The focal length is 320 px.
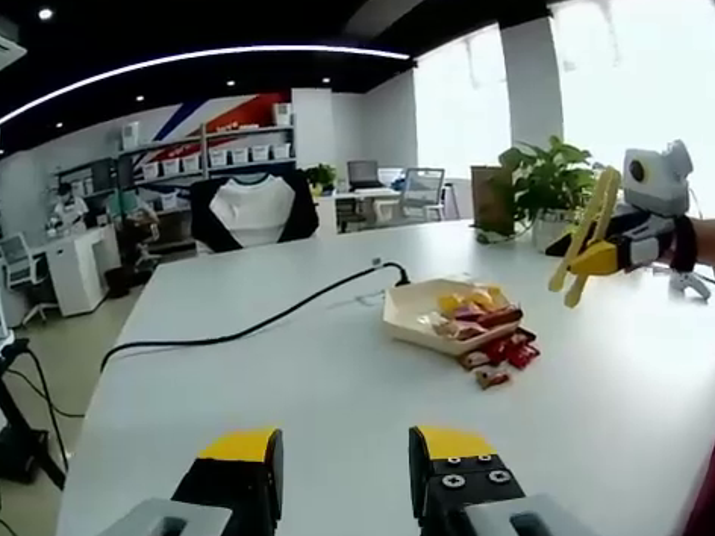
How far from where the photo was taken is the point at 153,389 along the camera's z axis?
31.4cm

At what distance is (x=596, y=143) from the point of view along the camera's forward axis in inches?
71.97

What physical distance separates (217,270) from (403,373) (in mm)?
627

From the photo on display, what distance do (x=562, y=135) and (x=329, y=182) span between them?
2247 mm

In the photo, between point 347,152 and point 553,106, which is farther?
point 347,152

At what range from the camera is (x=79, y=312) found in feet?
7.166

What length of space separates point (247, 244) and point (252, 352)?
731 mm

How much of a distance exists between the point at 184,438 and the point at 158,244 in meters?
4.449

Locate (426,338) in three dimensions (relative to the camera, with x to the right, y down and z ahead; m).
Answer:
(0.086, 0.087, 0.385)

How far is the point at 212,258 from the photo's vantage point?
3.079 ft

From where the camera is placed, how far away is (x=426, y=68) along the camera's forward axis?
3.503 metres

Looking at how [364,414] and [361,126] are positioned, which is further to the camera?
[361,126]

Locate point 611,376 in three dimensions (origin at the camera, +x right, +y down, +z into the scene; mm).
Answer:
(324, 130, 291)

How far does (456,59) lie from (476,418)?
3.896 m

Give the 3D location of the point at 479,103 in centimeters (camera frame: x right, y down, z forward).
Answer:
(130.2, -176.9, 290.9)

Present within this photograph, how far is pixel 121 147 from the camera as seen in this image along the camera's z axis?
11.640ft

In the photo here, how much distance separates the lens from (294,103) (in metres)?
4.452

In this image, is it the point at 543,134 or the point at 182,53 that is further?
the point at 182,53

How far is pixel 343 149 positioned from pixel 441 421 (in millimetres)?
5099

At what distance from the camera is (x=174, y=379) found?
13.36 inches

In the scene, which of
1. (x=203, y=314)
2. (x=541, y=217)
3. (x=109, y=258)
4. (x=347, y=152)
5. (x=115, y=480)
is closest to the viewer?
(x=115, y=480)

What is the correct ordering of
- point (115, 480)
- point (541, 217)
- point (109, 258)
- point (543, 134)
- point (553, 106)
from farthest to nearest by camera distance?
point (109, 258) → point (543, 134) → point (553, 106) → point (541, 217) → point (115, 480)

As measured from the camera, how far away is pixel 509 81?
2.379 m
